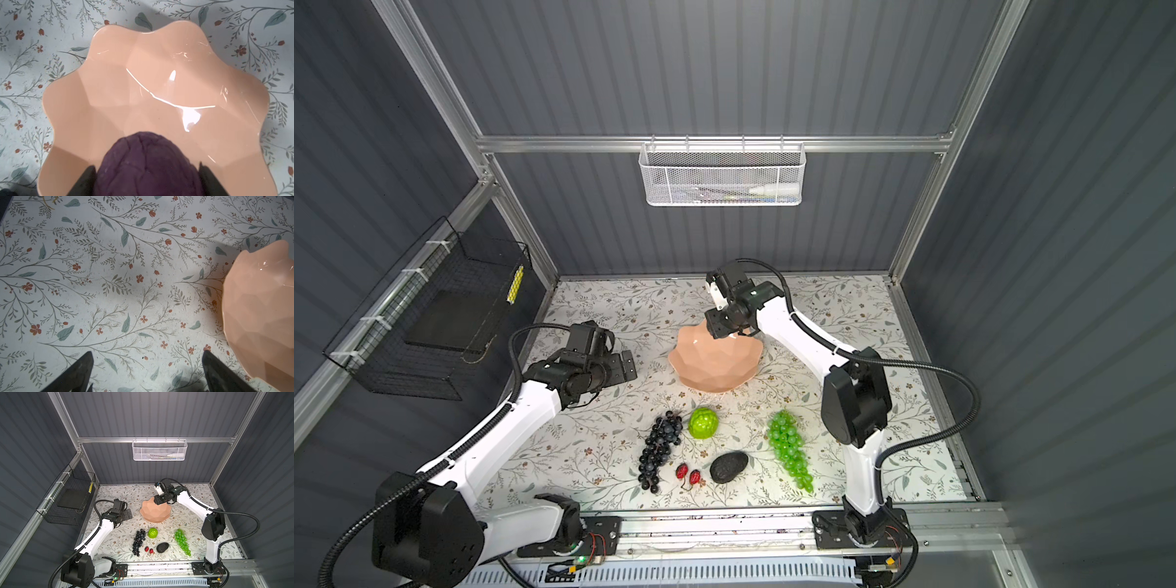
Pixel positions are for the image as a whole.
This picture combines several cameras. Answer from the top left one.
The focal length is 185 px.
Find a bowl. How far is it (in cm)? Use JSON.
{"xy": [151, 71], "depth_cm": 24.2}
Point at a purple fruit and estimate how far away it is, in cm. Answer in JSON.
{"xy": [145, 190], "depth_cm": 7.4}
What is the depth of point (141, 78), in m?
0.249
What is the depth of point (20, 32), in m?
0.304
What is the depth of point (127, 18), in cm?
27.9
